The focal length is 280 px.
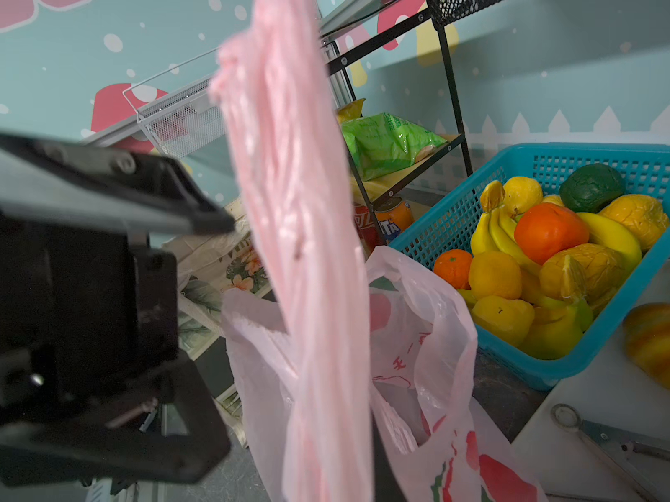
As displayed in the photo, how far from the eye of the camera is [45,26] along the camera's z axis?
1.785 feet

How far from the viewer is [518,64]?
41.9cm

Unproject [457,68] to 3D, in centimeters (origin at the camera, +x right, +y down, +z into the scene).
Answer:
(23.1, -32.1, 50.6)

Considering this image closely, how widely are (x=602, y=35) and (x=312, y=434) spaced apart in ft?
1.694

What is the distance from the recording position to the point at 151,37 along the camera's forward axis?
2.011 ft

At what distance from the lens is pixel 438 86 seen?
1.837ft

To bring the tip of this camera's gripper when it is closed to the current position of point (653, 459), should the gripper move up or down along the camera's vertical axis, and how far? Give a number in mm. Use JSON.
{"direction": "down", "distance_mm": 114}

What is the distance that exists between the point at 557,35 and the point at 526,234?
0.263m

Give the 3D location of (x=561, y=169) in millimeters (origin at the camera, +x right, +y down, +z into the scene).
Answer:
(367, -125, 434)

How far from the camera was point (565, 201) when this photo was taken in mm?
391

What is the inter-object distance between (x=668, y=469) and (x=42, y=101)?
3.332 ft

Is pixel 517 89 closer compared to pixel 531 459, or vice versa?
pixel 531 459

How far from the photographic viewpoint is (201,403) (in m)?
0.120

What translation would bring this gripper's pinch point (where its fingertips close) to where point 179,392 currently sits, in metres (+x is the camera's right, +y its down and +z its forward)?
(-0.070, 0.010, 0.031)

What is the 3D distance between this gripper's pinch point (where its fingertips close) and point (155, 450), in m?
0.063

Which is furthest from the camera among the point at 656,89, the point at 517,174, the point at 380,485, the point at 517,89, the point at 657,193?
the point at 517,174

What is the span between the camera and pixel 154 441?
100mm

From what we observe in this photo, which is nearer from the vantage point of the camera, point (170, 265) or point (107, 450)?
point (107, 450)

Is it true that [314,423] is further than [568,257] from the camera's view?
No

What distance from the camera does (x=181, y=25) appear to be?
24.77 inches

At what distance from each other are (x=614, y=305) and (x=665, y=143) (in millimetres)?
270

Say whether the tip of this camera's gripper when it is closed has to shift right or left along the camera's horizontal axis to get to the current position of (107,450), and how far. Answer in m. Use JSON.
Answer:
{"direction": "left", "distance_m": 0.076}

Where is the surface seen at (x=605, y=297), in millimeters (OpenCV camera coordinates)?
(291, 47, 290)

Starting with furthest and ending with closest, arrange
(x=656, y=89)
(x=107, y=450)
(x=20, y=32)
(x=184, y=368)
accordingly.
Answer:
(x=20, y=32) > (x=656, y=89) > (x=184, y=368) > (x=107, y=450)

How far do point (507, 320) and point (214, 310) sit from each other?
0.343 metres

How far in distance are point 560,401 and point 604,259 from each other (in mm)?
144

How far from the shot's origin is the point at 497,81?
1.507ft
